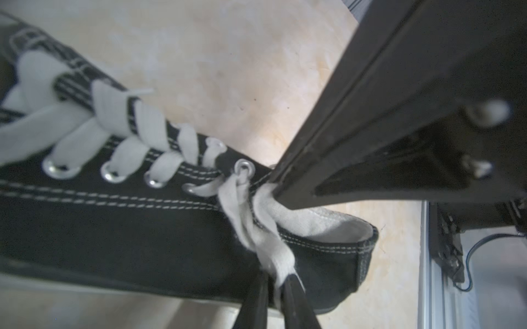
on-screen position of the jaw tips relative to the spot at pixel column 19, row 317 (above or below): above
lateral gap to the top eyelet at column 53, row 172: 7.4 cm left
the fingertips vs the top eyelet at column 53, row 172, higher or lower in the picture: lower
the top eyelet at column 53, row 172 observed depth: 6.3 cm
